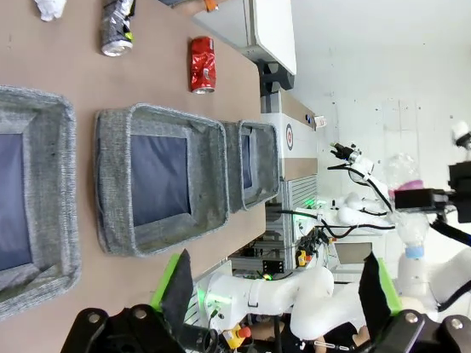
1. How distant is the round emblem near 290,137 from the black-and-white can near 117,22 in cm? Tell me briefly.
Straight line: 176.7 cm.
2. Grasp planning: width of the red can near 201,64 in cm? Tell me briefly.
The red can near 201,64: about 6.0 cm.
3. Which lies at the greater depth: the round emblem or the red can near 201,64? Answer in a sentence.
The round emblem is more distant.
